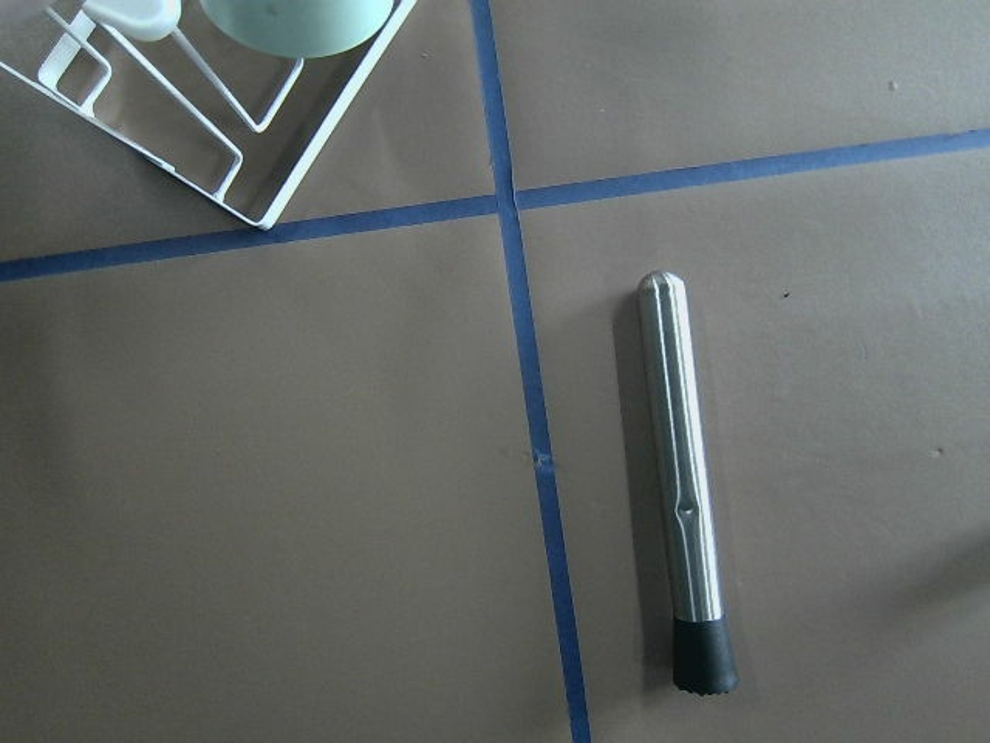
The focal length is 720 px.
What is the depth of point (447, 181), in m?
0.365
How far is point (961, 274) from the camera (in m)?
0.373
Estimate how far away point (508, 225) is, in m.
0.367
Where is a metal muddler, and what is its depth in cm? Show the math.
Pixel: (703, 646)
Edges: (668, 275), (706, 692)
Apparent size = √((706 - 668)² + (692 - 275)²) = 419 px
Physical size ≈ 20.6 cm
Depth = focal length × physical size / apparent size = 720 × 20.6 / 419 = 35.4 cm
